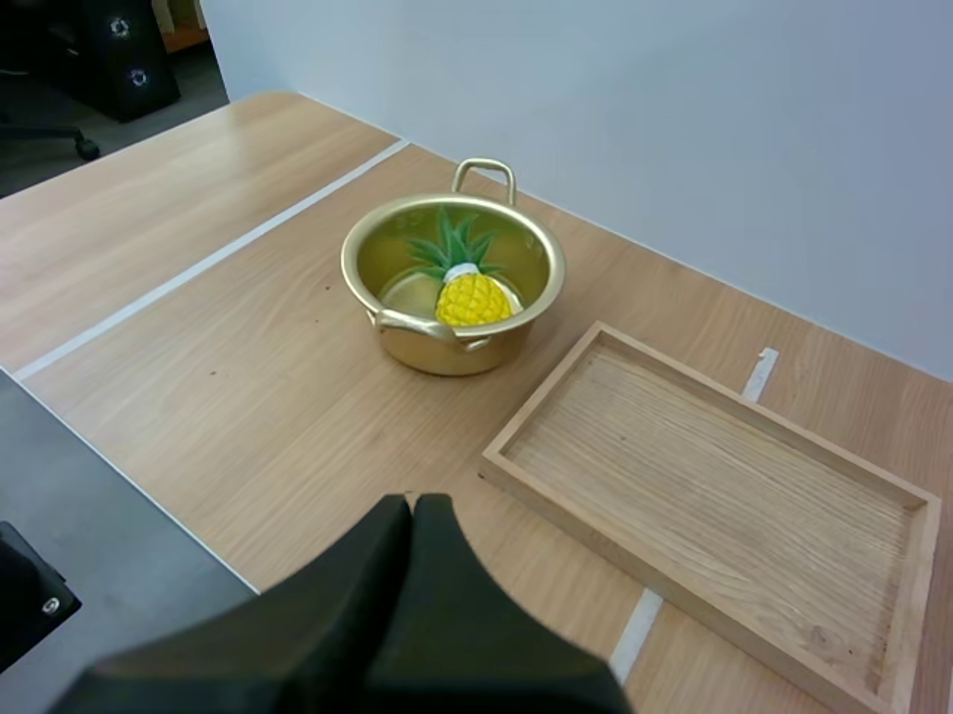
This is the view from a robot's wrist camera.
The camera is 0.344 meters above the table.
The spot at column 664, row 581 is 0.016 meters above the table.
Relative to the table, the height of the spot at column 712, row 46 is 0.186 meters.
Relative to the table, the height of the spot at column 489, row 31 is 0.145 meters.
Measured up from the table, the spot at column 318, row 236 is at 0.000 meters.
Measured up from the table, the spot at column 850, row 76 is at 0.193 meters.
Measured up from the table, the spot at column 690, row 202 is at 0.062 meters.
